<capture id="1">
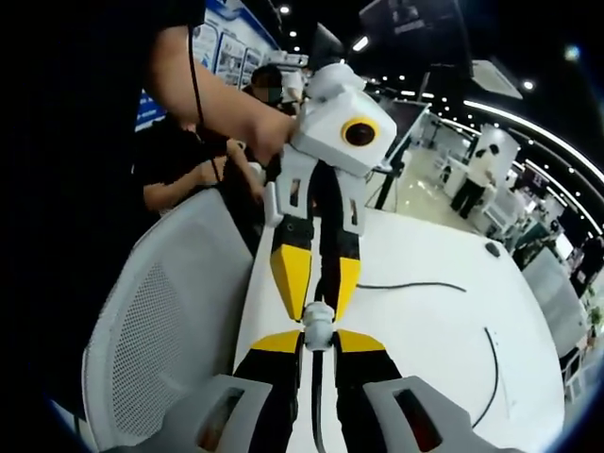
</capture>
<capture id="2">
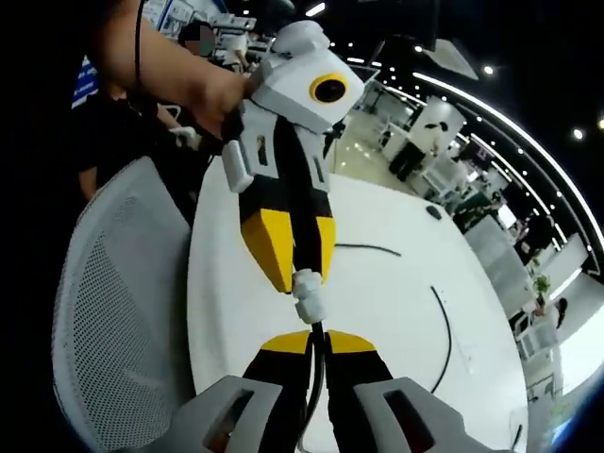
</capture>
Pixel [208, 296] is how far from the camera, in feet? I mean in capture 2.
The depth of pixel [208, 296] is 0.8 ft.
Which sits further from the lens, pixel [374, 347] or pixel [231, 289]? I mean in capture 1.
Of the two, pixel [231, 289] and pixel [374, 347], the farther is pixel [231, 289].
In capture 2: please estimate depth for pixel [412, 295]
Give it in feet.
The camera's distance to pixel [412, 295] comes out to 1.4 ft.
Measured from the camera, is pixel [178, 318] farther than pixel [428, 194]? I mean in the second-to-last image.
No
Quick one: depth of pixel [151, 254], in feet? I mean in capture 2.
From where the picture was taken, pixel [151, 254] is about 0.7 ft away.
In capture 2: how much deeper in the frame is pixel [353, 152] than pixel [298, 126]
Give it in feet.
Seen from the camera, pixel [353, 152] lies further off than pixel [298, 126] by about 10.6 ft.
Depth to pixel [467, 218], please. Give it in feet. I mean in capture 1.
From the lens, pixel [467, 218] is about 9.4 ft away.
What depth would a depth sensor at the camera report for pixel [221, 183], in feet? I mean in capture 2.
From the lens, pixel [221, 183] is about 1.4 ft away.
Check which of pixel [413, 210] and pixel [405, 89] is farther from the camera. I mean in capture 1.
Of pixel [413, 210] and pixel [405, 89], the one farther from the camera is pixel [405, 89].
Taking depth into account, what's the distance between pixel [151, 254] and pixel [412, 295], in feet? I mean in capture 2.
The direct distance between pixel [151, 254] and pixel [412, 295] works out to 1.7 ft.
